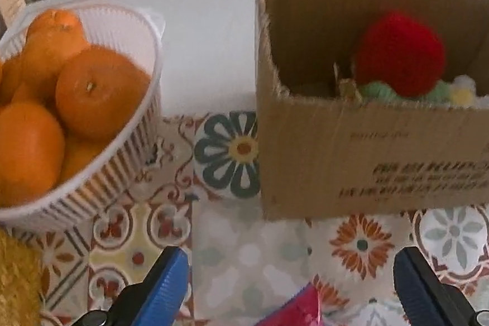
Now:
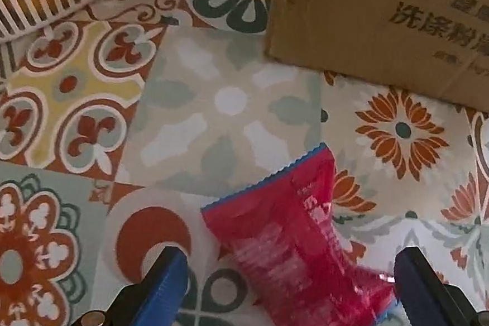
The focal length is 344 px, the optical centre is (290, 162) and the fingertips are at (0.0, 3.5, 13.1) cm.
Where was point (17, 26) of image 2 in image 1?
[79, 218]
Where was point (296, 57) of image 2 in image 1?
[284, 217]
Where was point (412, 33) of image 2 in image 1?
[354, 197]
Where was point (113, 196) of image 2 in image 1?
out of view
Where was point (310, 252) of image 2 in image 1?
out of view
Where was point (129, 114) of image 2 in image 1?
[189, 275]
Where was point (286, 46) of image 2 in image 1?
[277, 215]
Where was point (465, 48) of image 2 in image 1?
[392, 194]
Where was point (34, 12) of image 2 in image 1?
[90, 208]
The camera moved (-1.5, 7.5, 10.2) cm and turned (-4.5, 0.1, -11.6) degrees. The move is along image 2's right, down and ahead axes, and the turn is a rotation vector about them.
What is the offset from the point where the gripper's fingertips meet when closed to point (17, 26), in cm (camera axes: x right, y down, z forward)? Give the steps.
Match in image 1: (79, 218)
Lens distortion: too large to triangulate
Depth by eye ≈ 14.9 cm
Right of the camera ≈ -16.9 cm
Down from the camera ≈ -8.4 cm
Offset = (right, down, depth) - fingertips = (-16.9, -8.4, 14.9) - (0.0, 3.5, 13.1) = (-16.9, -11.9, 1.8) cm
Between the fingers? no
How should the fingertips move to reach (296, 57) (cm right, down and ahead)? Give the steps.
Match in image 1: (284, 217)
Lens distortion: small
With the camera's turn undone = (284, 217) rotated by (4.5, -0.1, 11.6) degrees = (275, 187)
Disparity in y = 187 - 57 = 130 px
Pixels from centre = 187 - 162 = 25 px
Depth = (focal length × move down - pixels from centre × move ahead) / disparity = (344 × 7.5 - 25 × 10.2) / 130 = (2580 - 255) / 130 = 2325 / 130 = 17.9 cm
Right of the camera ≈ 0.3 cm
Down from the camera ≈ -5.7 cm
Offset = (right, down, depth) - fingertips = (0.3, -5.7, 17.9) - (0.0, 3.5, 13.1) = (0.3, -9.2, 4.8) cm
Between the fingers? no
